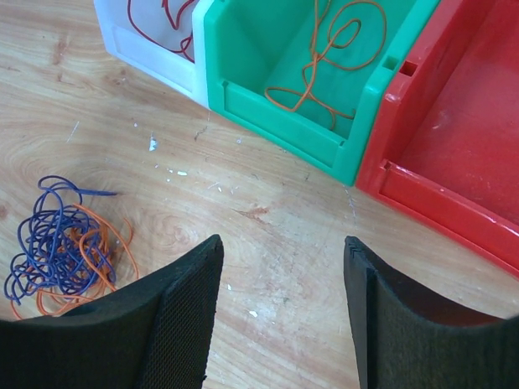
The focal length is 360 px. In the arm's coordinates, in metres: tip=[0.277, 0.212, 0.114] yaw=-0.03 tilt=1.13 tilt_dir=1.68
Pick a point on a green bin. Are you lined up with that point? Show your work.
Green bin: pixel (282, 113)
Spot straight below the gripper: (331, 263)
Error right in the picture: about -0.021 m
Error up in the picture: about 0.089 m
Picture right, in the arm's axes = (cos(yaw), sin(yaw)) = (cos(-0.03), sin(-0.03)) = (1.000, -0.030)
Picture up, in the arm's axes = (-sin(yaw), cos(yaw)) = (0.030, 1.000)
Move = error right * picture right + error up * picture up = -0.021 * (1.000, -0.030) + 0.089 * (0.030, 1.000) = (-0.018, 0.090) m
Target = tip + move = (0.277, 0.212) + (-0.018, 0.090) = (0.259, 0.302) m
Length of the move = sqrt((-0.018)^2 + 0.090^2) = 0.092 m
Lined up (within 0.02 m)? 0.092 >= 0.02, so no
